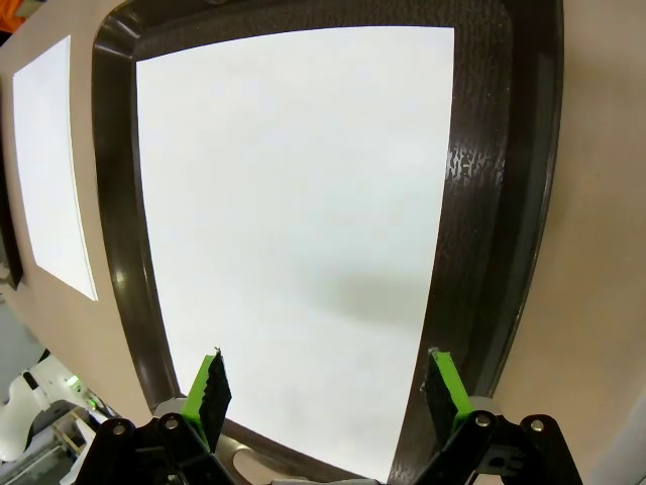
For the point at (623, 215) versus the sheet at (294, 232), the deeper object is the sheet at (294, 232).
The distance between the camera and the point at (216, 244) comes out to 23 cm.
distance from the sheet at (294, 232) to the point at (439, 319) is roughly 9 cm
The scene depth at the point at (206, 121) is 20 cm.
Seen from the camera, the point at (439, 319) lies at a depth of 18 cm.
